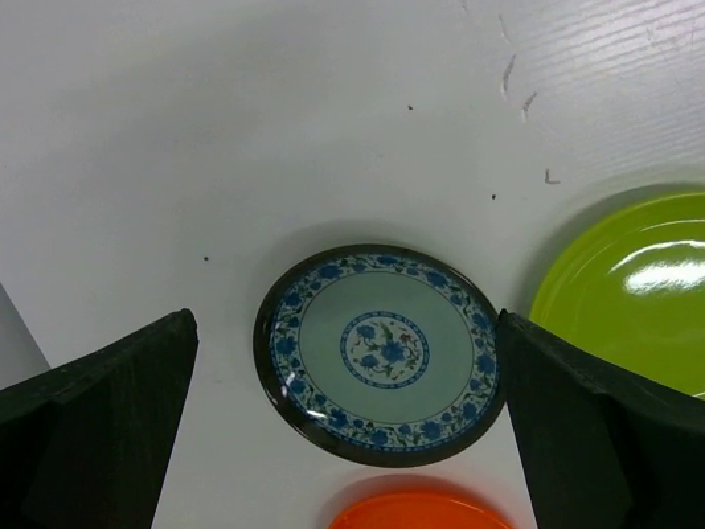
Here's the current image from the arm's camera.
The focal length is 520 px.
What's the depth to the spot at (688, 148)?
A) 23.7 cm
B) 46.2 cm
A
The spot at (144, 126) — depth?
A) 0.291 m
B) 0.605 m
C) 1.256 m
A
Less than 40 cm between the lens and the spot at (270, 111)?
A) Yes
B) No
A
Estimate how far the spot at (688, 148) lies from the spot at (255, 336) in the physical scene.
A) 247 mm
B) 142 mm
A
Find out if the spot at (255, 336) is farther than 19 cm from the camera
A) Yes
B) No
A
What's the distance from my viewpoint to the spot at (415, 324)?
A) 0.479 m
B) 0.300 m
B
